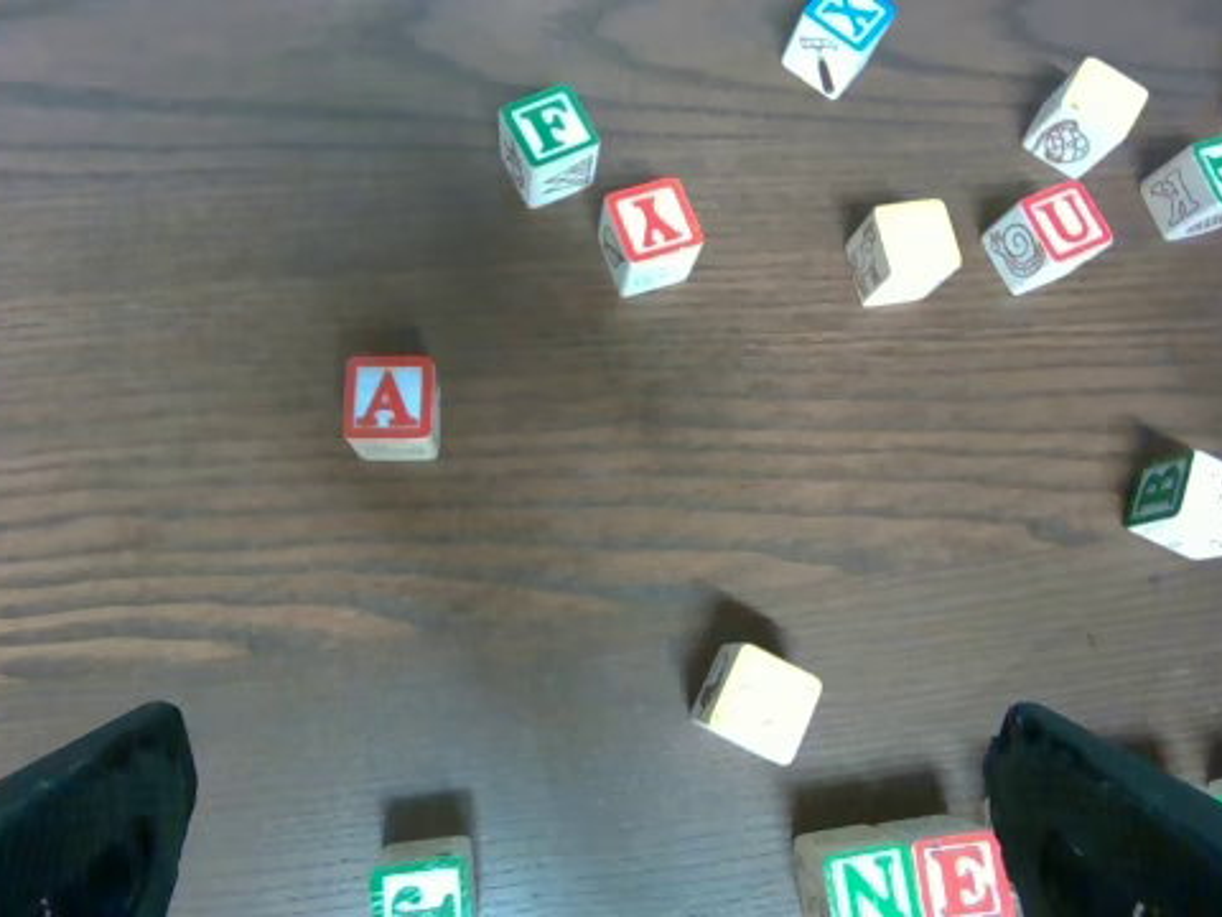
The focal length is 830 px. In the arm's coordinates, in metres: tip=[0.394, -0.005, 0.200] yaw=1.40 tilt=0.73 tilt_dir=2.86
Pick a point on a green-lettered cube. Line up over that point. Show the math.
Green-lettered cube: pixel (1197, 497)
Where the gripper would land: (521, 710)
Gap right in the picture ≈ 0.246 m
Gap up in the picture ≈ 0.076 m
Picture right, in the arm's axes = (cos(yaw), sin(yaw)) = (cos(1.40), sin(1.40)) = (0.170, 0.985)
Picture up, in the arm's axes = (-sin(yaw), cos(yaw)) = (-0.985, 0.170)
Move = gap right × picture right + gap up × picture up = 0.246 × (0.170, 0.985) + 0.076 × (-0.985, 0.170) = (-0.033, 0.255) m
Goal = tip + move = (0.394, -0.005) + (-0.033, 0.255) = (0.361, 0.250) m
Distance to move = √((-0.033)² + 0.255²) = 0.257 m
Lined up before moving (within 0.02 m)? 0.257 ≥ 0.02, so no
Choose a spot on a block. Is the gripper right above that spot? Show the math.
Block: pixel (546, 128)
Where the gripper would land: (521, 710)
Gap right in the picture ≈ 0.003 m
Gap up in the picture ≈ 0.214 m
Picture right, in the arm's axes = (cos(yaw), sin(yaw)) = (cos(1.40), sin(1.40)) = (0.170, 0.985)
Picture up, in the arm's axes = (-sin(yaw), cos(yaw)) = (-0.985, 0.170)
Move = gap right × picture right + gap up × picture up = 0.003 × (0.170, 0.985) + 0.214 × (-0.985, 0.170) = (-0.210, 0.039) m
Goal = tip + move = (0.394, -0.005) + (-0.210, 0.039) = (0.184, 0.034) m
Distance to move = √((-0.210)² + 0.039²) = 0.214 m
Lined up (within 0.02 m)? 0.214 ≥ 0.02, so no
